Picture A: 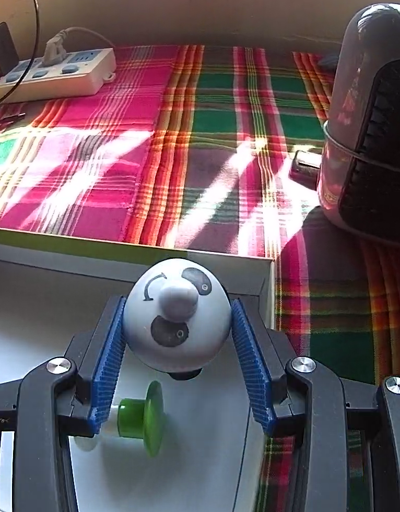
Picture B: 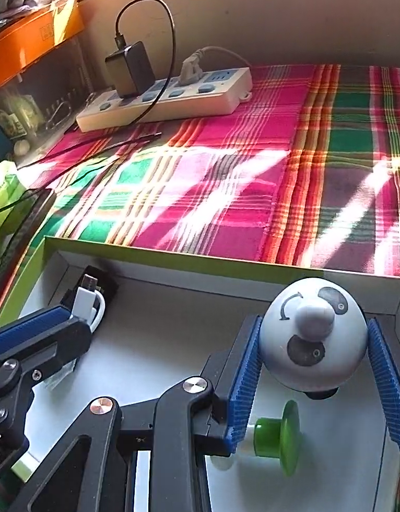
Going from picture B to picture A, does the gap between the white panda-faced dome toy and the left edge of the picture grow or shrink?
Shrink
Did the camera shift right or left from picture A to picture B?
Left
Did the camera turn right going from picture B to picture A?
Yes
